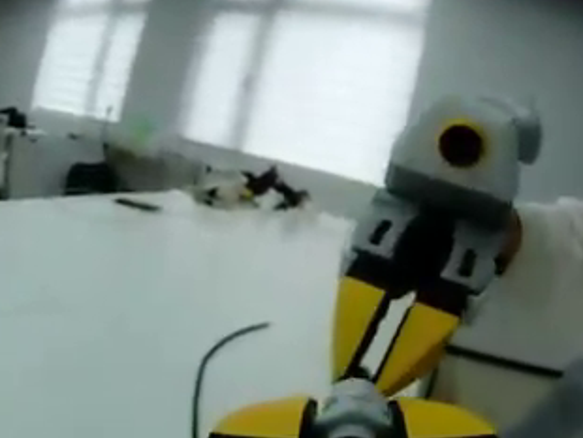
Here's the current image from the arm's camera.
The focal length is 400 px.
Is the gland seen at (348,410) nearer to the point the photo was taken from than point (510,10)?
yes
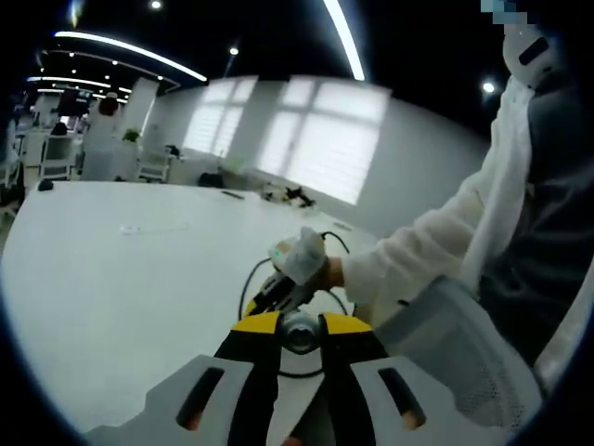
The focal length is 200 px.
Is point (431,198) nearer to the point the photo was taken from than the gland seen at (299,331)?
no
